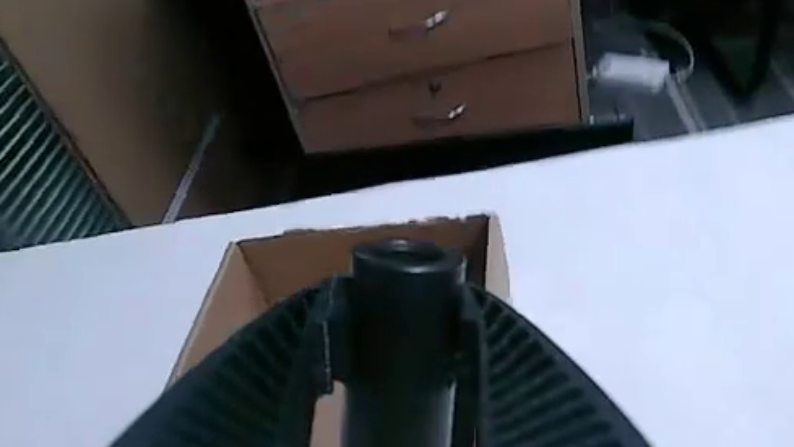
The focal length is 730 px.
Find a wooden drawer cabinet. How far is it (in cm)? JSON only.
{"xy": [409, 15], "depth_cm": 99.2}
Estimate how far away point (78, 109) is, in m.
0.925
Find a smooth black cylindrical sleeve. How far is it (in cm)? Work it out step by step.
Position in the image: (401, 364)
Edges: (348, 354), (458, 364)
Apparent size = sqrt((458 - 348)^2 + (364 - 354)^2) = 110 px
True size: about 1.9 cm
Depth = focal length * true size / apparent size = 730 * 1.9 / 110 = 12.6 cm
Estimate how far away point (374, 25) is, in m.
1.001
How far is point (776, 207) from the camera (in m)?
0.392
